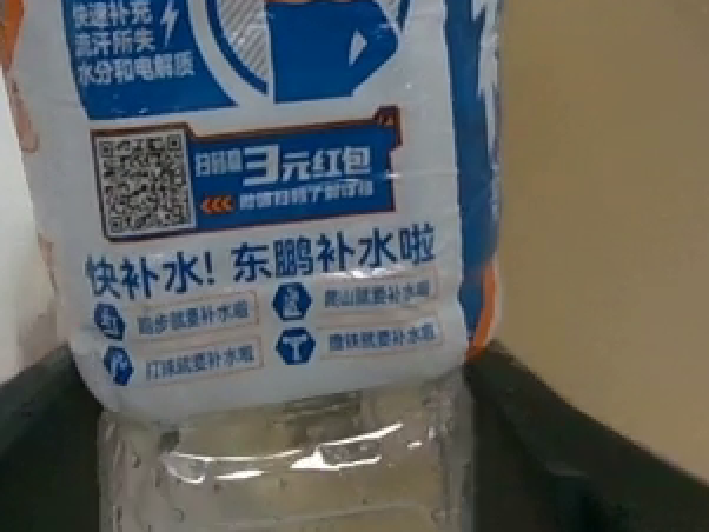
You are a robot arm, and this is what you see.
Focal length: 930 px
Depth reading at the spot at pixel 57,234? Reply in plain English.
Approximately 10.6cm.
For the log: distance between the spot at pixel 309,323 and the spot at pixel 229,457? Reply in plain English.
Approximately 2.8cm.
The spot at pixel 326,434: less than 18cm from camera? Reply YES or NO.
YES.
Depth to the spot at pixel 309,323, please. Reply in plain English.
11.1cm or so.
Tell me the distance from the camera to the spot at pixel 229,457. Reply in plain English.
12.7cm or so.
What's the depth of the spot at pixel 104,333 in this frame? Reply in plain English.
10.8cm.
